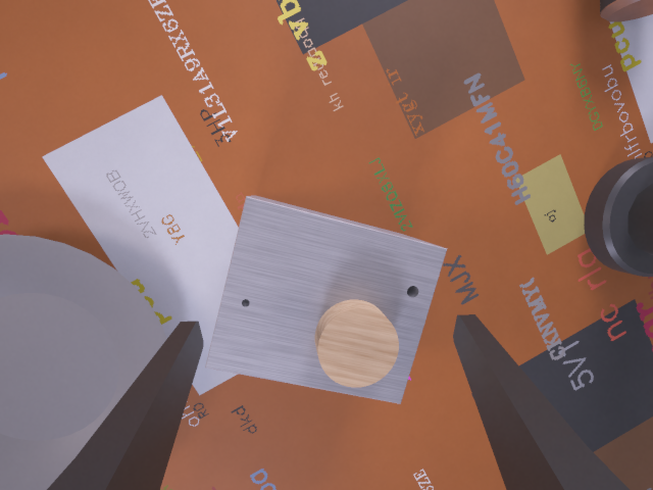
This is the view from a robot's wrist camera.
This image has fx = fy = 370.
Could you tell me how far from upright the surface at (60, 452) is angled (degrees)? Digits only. 66
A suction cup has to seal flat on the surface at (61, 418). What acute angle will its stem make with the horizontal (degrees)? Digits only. 90
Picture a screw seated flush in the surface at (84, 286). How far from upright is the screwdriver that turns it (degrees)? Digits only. 22
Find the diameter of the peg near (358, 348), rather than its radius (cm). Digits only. 4
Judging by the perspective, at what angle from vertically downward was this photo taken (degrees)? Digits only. 11
